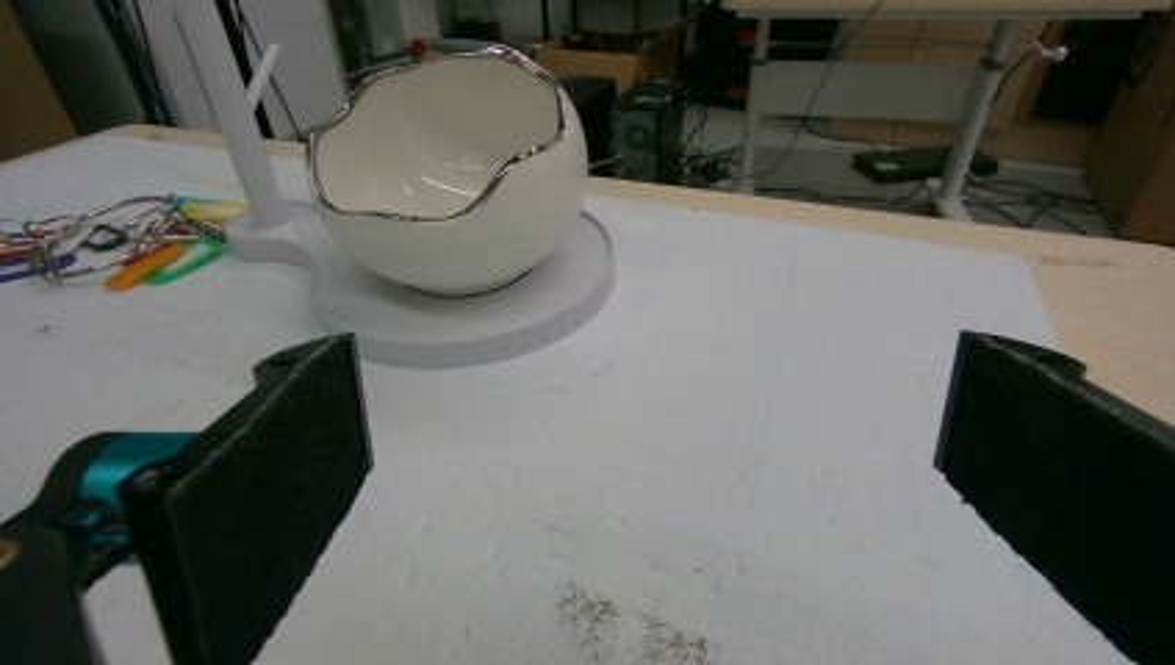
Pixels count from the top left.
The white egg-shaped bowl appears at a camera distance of 325 millimetres.
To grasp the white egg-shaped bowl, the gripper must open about 120 millimetres.
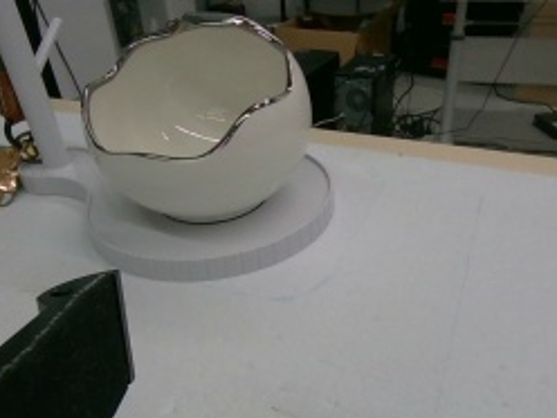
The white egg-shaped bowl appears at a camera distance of 320 millimetres.
